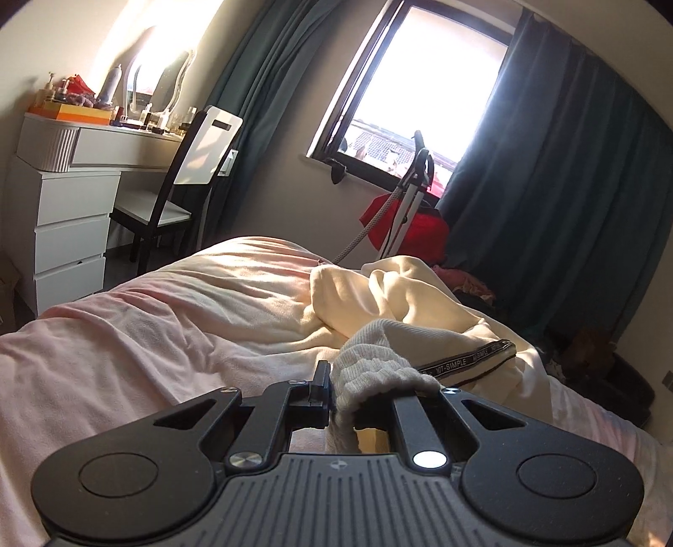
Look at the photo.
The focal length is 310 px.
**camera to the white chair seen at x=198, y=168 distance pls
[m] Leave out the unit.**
1.21

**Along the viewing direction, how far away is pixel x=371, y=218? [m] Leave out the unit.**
1.43

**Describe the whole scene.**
A dark gripper holds part of a cream garment lying on a bed with pale pinkish bedding. Behind it are a bright window with dark blue curtains and a red item near the sill. On the left, a white dressing table with a mirror and assorted items stands beside a chair.

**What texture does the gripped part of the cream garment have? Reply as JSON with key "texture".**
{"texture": "ribbed"}

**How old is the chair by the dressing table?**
The photo doesn't show how old the chair is, so I can't tell.

